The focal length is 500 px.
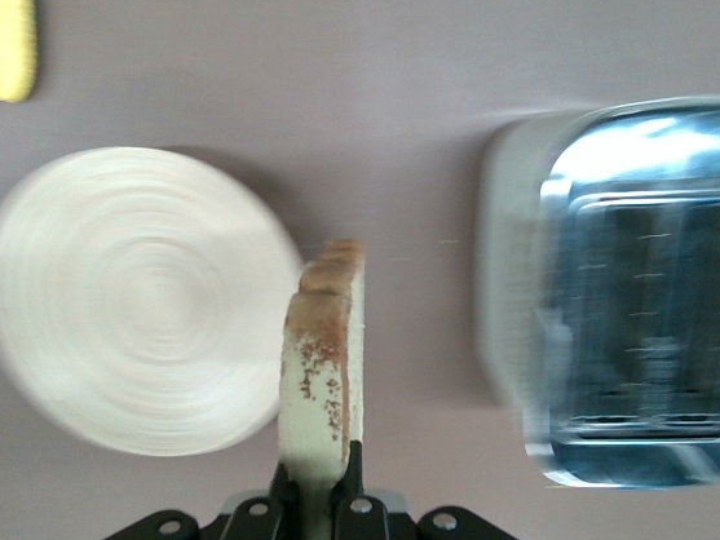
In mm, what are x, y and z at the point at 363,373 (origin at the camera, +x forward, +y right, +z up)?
(514, 4, -108)

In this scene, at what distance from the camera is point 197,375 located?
19.54 inches

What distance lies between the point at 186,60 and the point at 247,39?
0.058 m

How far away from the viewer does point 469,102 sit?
445mm

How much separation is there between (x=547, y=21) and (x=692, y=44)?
12.4 centimetres

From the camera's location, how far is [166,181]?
0.441m

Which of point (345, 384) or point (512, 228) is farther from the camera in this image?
point (512, 228)

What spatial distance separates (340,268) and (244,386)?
358 millimetres

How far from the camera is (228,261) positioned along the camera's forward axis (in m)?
0.469

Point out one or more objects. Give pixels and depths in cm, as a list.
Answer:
- slice [321,359]: 12.3 cm
- toaster [636,288]: 30.3 cm
- plate [138,304]: 48.6 cm

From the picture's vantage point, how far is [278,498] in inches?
4.84

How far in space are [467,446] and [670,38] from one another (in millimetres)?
425

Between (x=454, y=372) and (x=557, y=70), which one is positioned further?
(x=454, y=372)

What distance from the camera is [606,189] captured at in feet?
0.931

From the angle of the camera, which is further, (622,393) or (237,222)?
(237,222)

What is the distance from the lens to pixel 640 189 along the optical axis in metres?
0.283

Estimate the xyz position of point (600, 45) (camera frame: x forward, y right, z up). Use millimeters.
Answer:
(430, 205, 191)

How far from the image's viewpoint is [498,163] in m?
0.446
